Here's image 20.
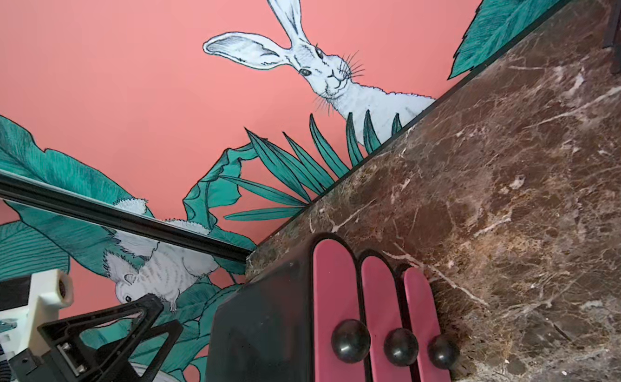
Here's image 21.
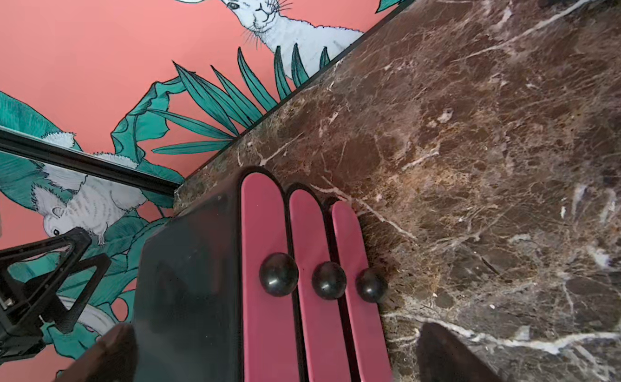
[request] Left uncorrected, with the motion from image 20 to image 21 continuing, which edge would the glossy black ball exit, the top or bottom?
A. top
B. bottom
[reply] A
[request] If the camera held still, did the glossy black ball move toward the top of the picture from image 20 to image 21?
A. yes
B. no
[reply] A
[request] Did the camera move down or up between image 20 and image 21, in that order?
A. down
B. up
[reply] A
